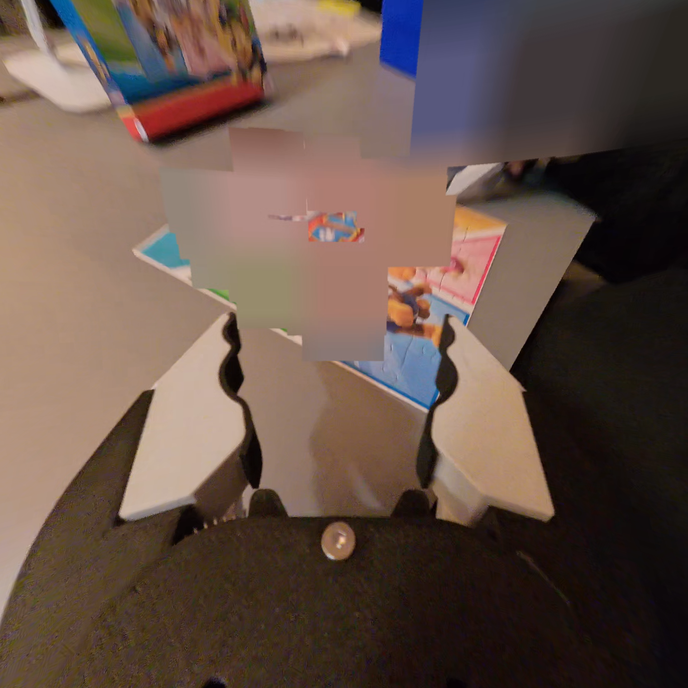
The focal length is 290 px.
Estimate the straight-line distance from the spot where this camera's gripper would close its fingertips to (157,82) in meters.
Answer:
0.33

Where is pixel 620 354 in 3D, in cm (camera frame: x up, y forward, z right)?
(-0.7, 19.7, 18.8)

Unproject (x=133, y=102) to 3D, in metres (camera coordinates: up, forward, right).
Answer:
(0.231, 0.276, -0.201)

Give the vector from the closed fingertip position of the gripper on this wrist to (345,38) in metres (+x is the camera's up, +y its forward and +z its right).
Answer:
(0.548, 0.380, 0.004)

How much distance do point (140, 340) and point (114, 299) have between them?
1.76 inches

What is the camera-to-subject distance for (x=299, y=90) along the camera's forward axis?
41.2 cm

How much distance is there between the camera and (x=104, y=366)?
186 mm

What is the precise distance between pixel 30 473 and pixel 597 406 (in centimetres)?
32.9

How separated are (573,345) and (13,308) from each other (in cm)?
40.4

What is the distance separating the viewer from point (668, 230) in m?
0.30

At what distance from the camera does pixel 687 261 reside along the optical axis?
12.35 inches

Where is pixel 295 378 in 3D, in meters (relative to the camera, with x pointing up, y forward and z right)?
(-0.024, 0.195, -0.033)

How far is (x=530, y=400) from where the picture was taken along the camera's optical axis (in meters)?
0.09

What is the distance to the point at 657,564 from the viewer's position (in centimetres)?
13.1

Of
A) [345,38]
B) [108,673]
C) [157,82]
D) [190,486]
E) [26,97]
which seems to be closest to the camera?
[108,673]

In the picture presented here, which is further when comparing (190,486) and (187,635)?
(190,486)

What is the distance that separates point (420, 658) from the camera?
1.52 inches

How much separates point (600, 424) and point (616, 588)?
169 millimetres

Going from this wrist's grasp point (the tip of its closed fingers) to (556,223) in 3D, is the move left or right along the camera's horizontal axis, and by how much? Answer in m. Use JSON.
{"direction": "right", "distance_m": 0.230}

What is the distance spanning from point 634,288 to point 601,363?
0.09 metres

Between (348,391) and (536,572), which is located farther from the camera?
(348,391)

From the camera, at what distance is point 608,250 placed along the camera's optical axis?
345 mm

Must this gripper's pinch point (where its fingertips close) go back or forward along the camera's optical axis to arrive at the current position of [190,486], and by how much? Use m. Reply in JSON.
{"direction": "back", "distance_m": 0.091}

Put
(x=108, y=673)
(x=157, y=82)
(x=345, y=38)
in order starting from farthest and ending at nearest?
(x=345, y=38) → (x=157, y=82) → (x=108, y=673)

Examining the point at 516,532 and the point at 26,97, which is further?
the point at 26,97

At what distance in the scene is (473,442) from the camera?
7.2cm

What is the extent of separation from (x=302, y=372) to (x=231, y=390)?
109 mm
